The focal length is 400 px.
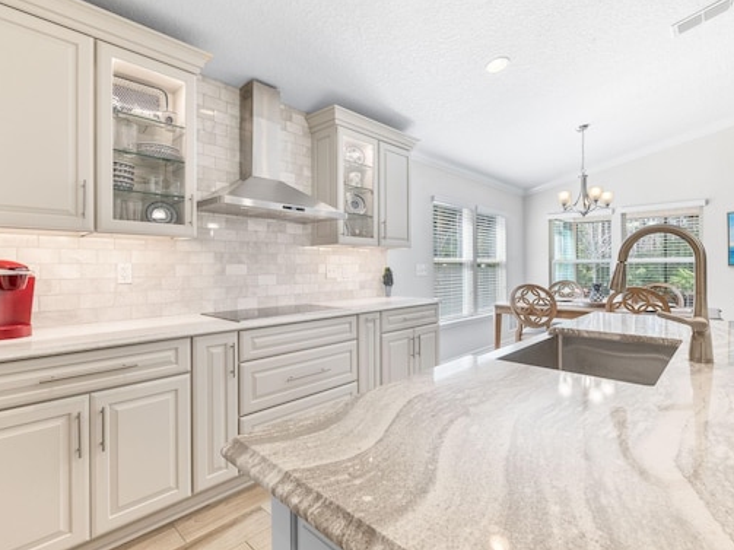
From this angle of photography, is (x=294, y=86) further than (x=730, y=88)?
No

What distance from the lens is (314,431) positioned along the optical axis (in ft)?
2.54

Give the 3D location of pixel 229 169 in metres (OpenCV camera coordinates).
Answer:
(-0.92, -0.71, 2.76)

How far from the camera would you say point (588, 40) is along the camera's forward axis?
8.90ft

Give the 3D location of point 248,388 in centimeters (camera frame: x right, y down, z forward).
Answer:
(-64, 62, 219)

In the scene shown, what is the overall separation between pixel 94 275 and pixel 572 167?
5.67 m

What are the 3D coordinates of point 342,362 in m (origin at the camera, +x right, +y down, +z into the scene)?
(-0.16, 0.59, 2.65)

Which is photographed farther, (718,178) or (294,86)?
(718,178)

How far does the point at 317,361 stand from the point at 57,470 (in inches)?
50.7

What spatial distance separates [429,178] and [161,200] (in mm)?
2901

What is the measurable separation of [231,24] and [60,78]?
86 cm

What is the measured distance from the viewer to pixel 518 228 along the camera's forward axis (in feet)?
19.8

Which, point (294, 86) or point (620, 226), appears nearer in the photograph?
point (294, 86)

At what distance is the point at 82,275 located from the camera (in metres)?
2.17

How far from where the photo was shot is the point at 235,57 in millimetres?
2472

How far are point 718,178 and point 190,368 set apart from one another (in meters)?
6.10

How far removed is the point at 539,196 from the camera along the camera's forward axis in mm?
6079

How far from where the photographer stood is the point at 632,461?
59cm

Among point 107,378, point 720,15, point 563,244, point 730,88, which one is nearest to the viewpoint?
point 107,378

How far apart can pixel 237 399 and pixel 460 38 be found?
8.38 ft

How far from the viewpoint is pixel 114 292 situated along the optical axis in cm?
227

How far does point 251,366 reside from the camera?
2195mm

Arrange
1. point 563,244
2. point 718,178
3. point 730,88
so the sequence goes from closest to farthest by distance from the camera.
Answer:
point 730,88, point 718,178, point 563,244
